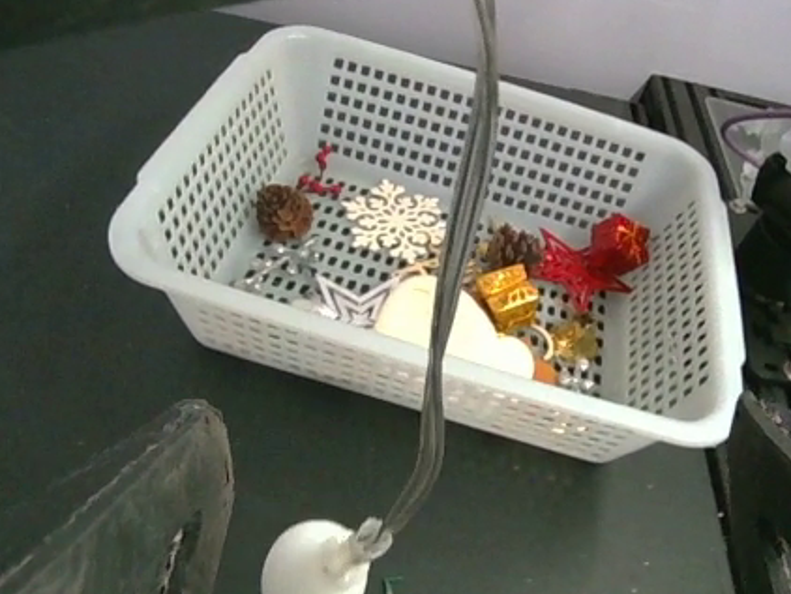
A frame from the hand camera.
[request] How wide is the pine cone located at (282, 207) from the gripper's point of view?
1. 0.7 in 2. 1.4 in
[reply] 2
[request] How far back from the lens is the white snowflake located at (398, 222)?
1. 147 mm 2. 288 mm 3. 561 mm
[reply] 3
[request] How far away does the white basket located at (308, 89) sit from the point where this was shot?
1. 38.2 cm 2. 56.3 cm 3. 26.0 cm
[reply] 2
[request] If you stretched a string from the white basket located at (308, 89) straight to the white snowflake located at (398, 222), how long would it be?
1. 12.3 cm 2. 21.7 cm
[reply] 1
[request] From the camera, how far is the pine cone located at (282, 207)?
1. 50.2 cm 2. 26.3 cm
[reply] 1
